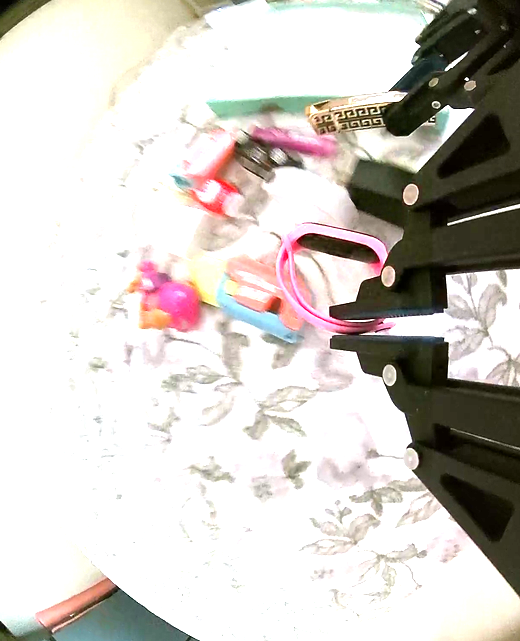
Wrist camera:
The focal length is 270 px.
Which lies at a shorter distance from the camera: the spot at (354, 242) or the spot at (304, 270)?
The spot at (354, 242)
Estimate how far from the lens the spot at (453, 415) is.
About 5.0 cm
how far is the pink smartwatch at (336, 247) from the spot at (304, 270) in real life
About 6.4 cm
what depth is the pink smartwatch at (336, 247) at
About 12.6 cm
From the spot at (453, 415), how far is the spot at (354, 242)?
About 9.2 cm
